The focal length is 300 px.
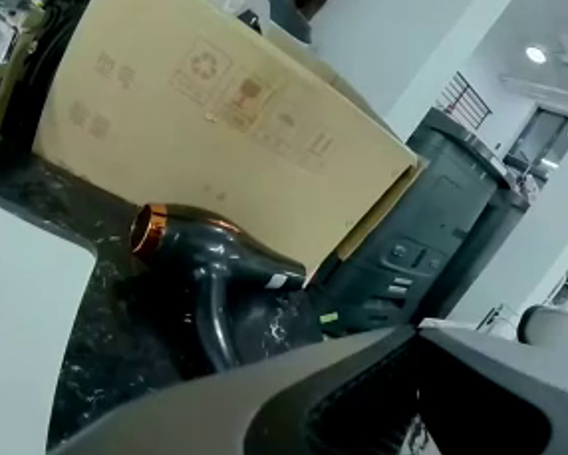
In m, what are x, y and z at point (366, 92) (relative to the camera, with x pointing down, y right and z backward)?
(-0.394, 0.216, -0.801)

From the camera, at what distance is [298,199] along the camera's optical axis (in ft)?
1.586

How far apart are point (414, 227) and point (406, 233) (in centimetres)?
3.6

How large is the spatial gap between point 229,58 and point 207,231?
0.203 m

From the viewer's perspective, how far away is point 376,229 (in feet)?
3.157

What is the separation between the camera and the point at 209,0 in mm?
314

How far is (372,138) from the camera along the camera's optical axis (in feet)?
1.389

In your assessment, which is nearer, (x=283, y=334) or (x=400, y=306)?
(x=283, y=334)

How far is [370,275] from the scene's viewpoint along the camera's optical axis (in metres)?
1.051

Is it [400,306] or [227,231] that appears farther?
[400,306]

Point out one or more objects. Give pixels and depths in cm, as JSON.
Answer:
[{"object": "hair dryer", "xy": [197, 263], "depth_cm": 36.4}]

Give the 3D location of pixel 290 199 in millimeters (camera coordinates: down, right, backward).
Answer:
(-43, 10, -481)

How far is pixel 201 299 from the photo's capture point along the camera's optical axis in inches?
14.35

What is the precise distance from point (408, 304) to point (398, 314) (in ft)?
0.202

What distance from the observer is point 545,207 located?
0.908 metres

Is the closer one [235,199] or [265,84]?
[265,84]

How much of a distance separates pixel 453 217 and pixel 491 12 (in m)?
0.740

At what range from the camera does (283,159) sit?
0.436 metres
